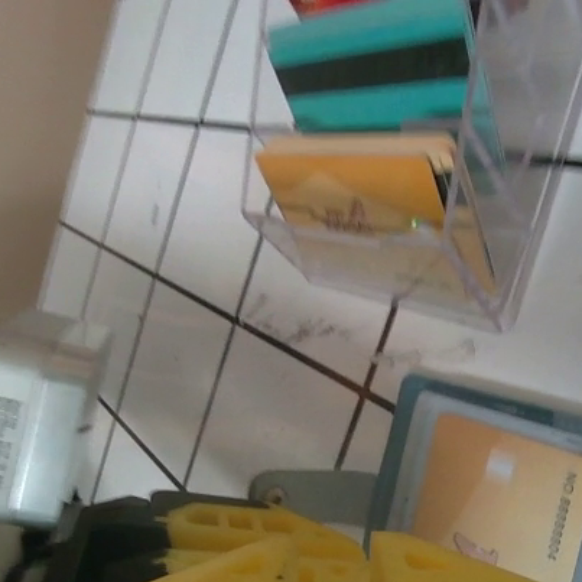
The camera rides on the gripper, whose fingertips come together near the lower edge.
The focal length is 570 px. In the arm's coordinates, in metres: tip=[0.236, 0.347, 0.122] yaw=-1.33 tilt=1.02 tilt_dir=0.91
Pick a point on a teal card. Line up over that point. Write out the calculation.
Teal card: at (367, 59)
Where the gripper would land: (572, 537)
Offset right in the picture ≈ -0.025 m
Offset up in the picture ≈ 0.143 m
Picture right, in the arm's axes = (cos(yaw), sin(yaw)) = (cos(-1.33), sin(-1.33)) = (0.238, -0.971)
Picture up, in the arm's axes = (-sin(yaw), cos(yaw)) = (0.971, 0.238)
Move = offset right × picture right + offset up × picture up = -0.025 × (0.238, -0.971) + 0.143 × (0.971, 0.238) = (0.133, 0.058) m
Target = tip + move = (0.236, 0.347) + (0.133, 0.058) = (0.369, 0.405) m
Distance to move = √(0.133² + 0.058²) = 0.145 m
Lined up before the move (within 0.02 m)? 0.145 ≥ 0.02, so no
